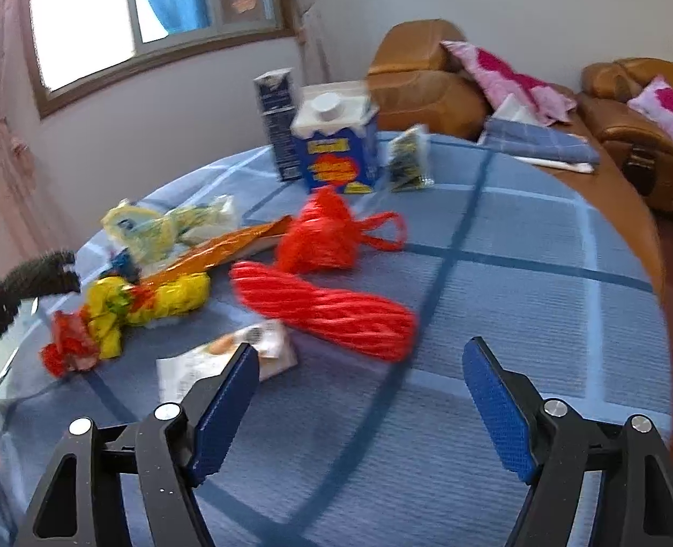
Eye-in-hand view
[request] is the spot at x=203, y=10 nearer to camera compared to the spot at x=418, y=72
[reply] no
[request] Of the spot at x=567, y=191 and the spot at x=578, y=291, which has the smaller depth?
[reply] the spot at x=578, y=291
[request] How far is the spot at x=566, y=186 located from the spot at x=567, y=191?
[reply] 1.1 centimeters
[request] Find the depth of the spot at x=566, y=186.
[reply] 27.0 centimeters
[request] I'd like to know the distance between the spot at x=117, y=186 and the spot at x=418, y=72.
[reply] 134.4 centimeters
